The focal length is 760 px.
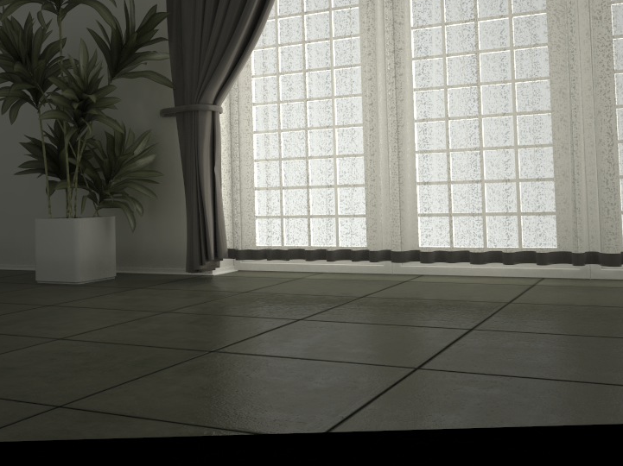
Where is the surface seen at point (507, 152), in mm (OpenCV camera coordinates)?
(908, -375, 3553)

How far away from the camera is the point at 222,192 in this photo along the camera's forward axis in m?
4.33

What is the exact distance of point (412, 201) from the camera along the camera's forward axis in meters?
3.85

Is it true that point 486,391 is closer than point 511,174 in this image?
Yes

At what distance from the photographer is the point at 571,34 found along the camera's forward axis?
134 inches

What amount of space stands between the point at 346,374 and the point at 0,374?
0.91m

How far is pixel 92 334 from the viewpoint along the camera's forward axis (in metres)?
2.57

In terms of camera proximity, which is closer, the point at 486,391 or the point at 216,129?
the point at 486,391

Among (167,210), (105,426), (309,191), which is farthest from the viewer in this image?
(167,210)

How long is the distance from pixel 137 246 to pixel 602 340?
3007 mm

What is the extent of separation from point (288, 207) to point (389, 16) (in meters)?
1.12

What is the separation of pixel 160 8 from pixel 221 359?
2951 millimetres

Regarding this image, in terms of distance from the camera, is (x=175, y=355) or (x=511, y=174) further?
(x=511, y=174)

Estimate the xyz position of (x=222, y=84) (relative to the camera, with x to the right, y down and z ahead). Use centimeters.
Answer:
(-48, -79, 401)

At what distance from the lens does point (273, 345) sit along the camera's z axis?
2.32 m

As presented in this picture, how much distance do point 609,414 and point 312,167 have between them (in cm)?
259

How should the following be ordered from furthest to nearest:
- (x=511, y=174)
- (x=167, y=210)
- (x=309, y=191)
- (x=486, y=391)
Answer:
(x=167, y=210), (x=309, y=191), (x=511, y=174), (x=486, y=391)

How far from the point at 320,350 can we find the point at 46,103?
11.2 ft

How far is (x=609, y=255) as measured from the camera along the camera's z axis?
340cm

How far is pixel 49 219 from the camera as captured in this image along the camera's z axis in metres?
4.14

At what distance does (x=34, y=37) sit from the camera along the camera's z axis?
3.94 metres

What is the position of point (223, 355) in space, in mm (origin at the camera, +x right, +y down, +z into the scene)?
(-250, 344, 2197)

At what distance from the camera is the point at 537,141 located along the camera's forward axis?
3.49 metres
